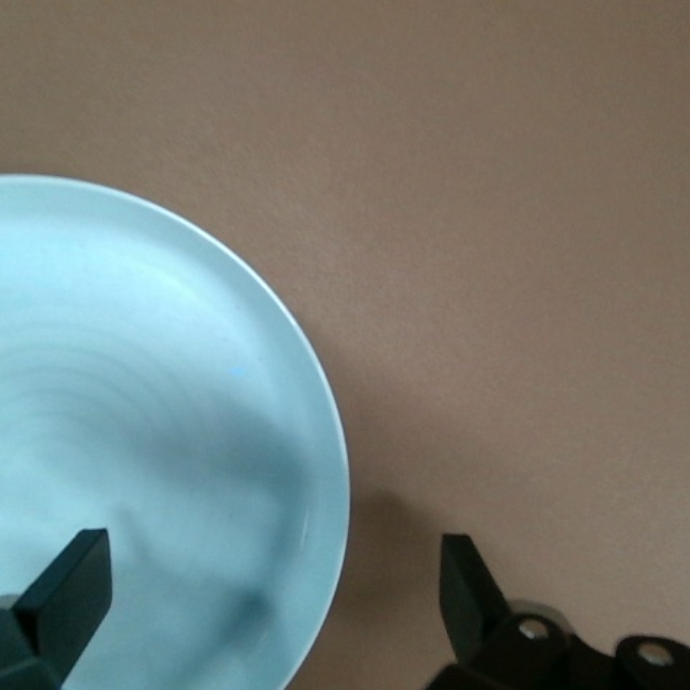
1. What's the distance from the claw tips to the light blue plate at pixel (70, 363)? [metres] No need to be exact. Return JSON.
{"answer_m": 0.09}
